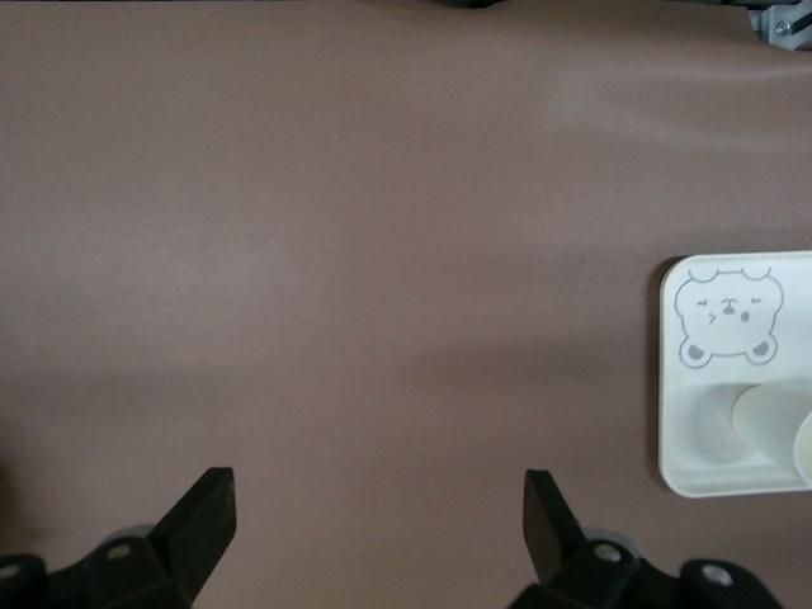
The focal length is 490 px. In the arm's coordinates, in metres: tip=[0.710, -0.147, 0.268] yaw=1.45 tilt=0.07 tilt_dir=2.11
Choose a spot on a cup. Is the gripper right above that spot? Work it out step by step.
Cup: pixel (774, 411)
Going straight down, the gripper lands at: (382, 367)
Gap right in the picture ≈ 0.321 m
Gap up in the picture ≈ -0.037 m
Picture right, in the arm's axes = (cos(yaw), sin(yaw)) = (cos(1.45), sin(1.45)) = (0.121, 0.993)
Picture up, in the arm's axes = (-sin(yaw), cos(yaw)) = (-0.993, 0.121)
Move = gap right × picture right + gap up × picture up = 0.321 × (0.121, 0.993) + (-0.037) × (-0.993, 0.121) = (0.076, 0.314) m
New position = tip + move = (0.710, -0.147) + (0.076, 0.314) = (0.786, 0.167) m
Distance to move = √(0.076² + 0.314²) = 0.323 m
Lined up (within 0.02 m)? 0.323 ≥ 0.02, so no
